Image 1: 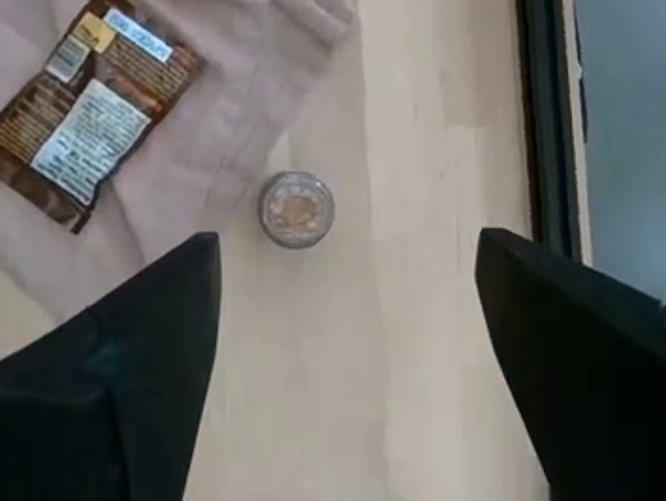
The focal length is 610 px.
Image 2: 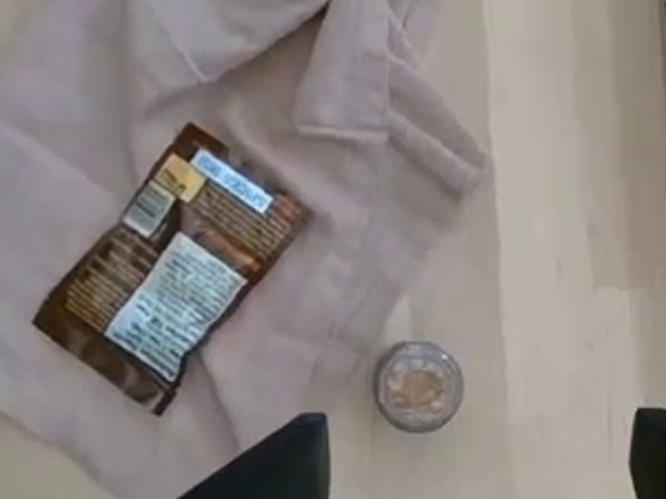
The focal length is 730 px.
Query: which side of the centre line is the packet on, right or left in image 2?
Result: Left.
